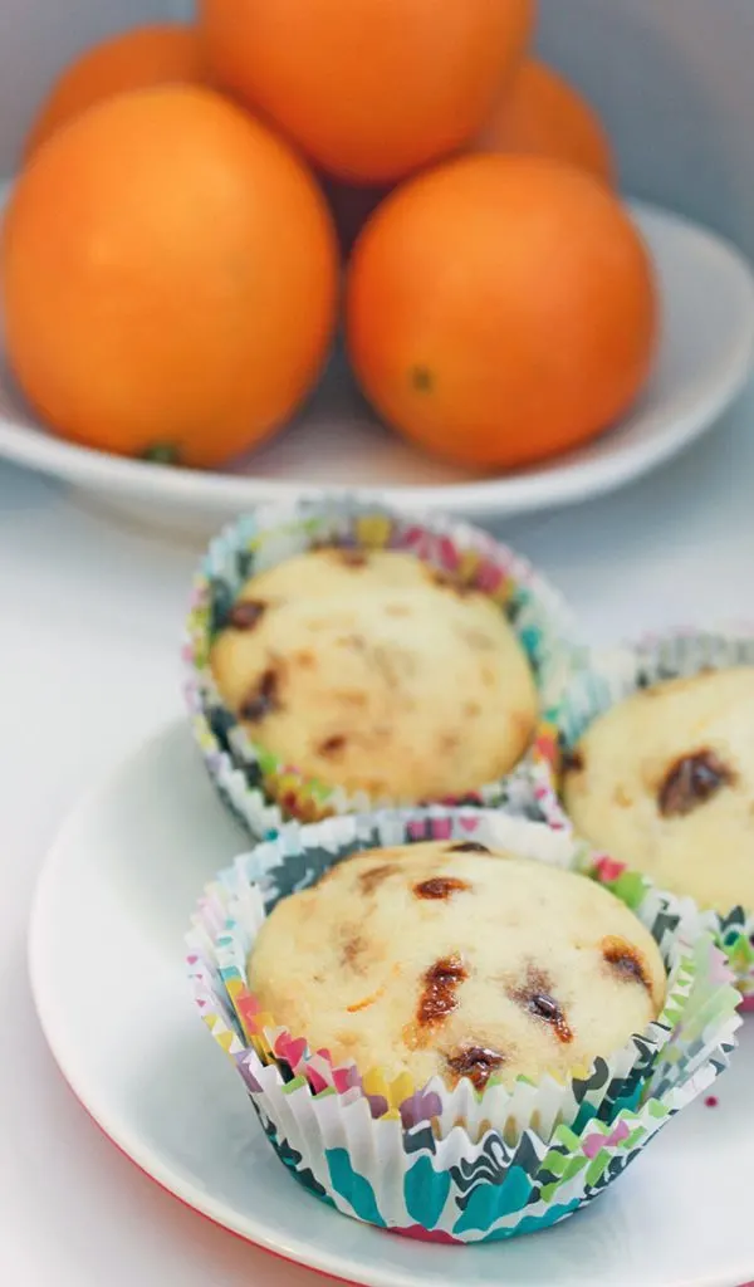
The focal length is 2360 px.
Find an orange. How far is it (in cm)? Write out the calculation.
Position in the image: (500, 311)
Edges: (365, 390), (635, 230)
Span in the image = sqrt((635 - 365)^2 + (390 - 230)^2) = 314 px
Physical span: about 6.3 cm
Depth = focal length * physical span / span in the image = 2360 * 6.3 / 314 = 47.4 cm
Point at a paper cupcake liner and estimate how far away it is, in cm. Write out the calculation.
Position in the image: (435, 1122)
Edges: (196, 999), (686, 1104)
Span in the image = sqrt((686 - 196)^2 + (1104 - 999)^2) = 501 px
Physical span: about 6.9 cm
Depth = focal length * physical span / span in the image = 2360 * 6.9 / 501 = 32.5 cm
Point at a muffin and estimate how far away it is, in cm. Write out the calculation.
Position in the image: (454, 1014)
Edges: (189, 964), (724, 1065)
Span in the image = sqrt((724 - 189)^2 + (1065 - 964)^2) = 544 px
Physical span: about 7.7 cm
Depth = focal length * physical span / span in the image = 2360 * 7.7 / 544 = 33.4 cm
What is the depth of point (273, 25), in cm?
46.8
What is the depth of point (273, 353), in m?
0.469
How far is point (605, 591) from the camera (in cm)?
48.6
